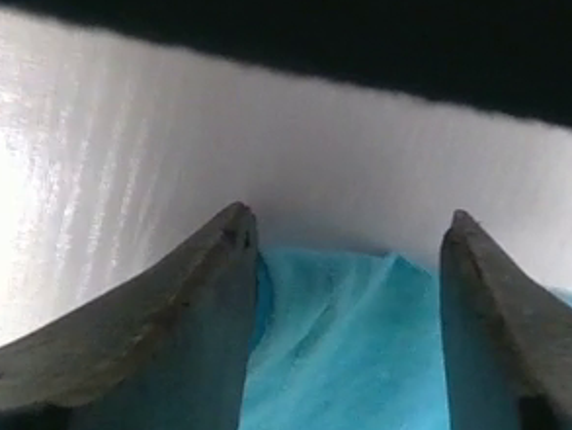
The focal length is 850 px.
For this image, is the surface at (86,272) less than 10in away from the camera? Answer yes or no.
Yes
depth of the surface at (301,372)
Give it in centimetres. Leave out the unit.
17.3
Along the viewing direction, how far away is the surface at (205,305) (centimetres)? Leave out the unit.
10.7
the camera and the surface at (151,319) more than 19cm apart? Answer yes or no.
No
